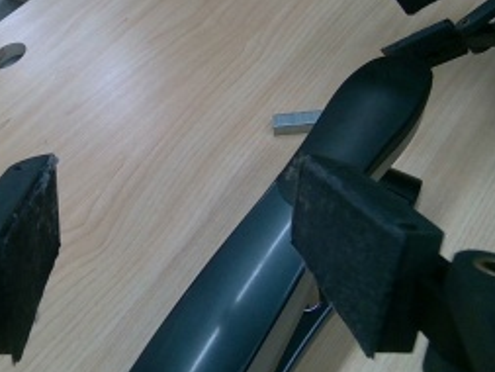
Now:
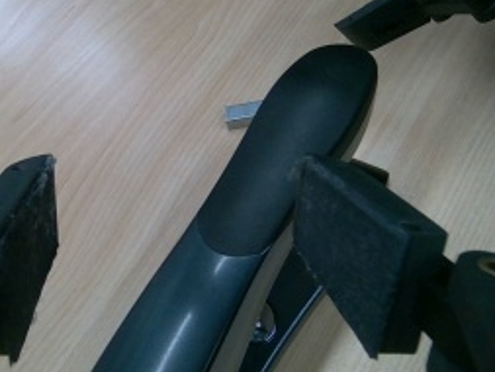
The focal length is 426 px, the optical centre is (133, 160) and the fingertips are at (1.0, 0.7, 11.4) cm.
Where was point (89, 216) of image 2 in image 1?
[140, 200]
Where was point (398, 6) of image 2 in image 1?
[441, 37]
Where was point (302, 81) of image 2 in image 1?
[368, 80]
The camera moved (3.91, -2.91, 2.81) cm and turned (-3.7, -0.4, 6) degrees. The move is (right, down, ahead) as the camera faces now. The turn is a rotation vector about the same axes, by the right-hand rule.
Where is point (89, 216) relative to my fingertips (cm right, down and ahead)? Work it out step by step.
Match in image 1: (140, 200)
Lens distortion: small
Corrected for the turn = (140, 200) rotated by (3.7, 0.4, -6) degrees = (146, 171)
Shift in x = 146 - 89 = 57 px
Pixels from centre = 146 - 133 = 13 px
Depth = (focal length · move right - pixels from centre · move ahead) / shift = (426 · 3.91 - 13 · 2.81) / 57 = (1665.66 - 36.53) / 57 = 1629.13 / 57 = 28.6 cm
Right of the camera = (x - centre x) · depth / focal length = (89 - 133) · 28.6 / 426 = -3.0 cm
Down from the camera = (y - centre y) · depth / focal length = (216 - 160) · 28.6 / 426 = 3.8 cm
From the fingertips = (right, down, depth) - fingertips = (-3.0, 3.8, 28.6) - (1.0, 0.7, 11.4) = (-4.0, 3.1, 17.2) cm
Is that point where the fingertips would close? no
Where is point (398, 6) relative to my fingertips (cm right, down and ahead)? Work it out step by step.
Match in image 1: (441, 37)
Lens distortion: small
Corrected for the turn = (441, 37) rotated by (3.7, 0.4, -6) degrees = (436, -27)
Shift in x = 436 - 398 = 38 px
Pixels from centre = 436 - 133 = 303 px
Depth = (focal length · move right - pixels from centre · move ahead) / shift = (426 · 3.91 - 303 · 2.81) / 38 = (1665.66 - 851.43) / 38 = 814.23 / 38 = 21.4 cm
Right of the camera = (x - centre x) · depth / focal length = (398 - 133) · 21.4 / 426 = 13.3 cm
Down from the camera = (y - centre y) · depth / focal length = (6 - 160) · 21.4 / 426 = -7.7 cm
From the fingertips = (right, down, depth) - fingertips = (13.3, -7.7, 21.4) - (1.0, 0.7, 11.4) = (12.3, -8.4, 10.0) cm
Is that point where the fingertips would close? no
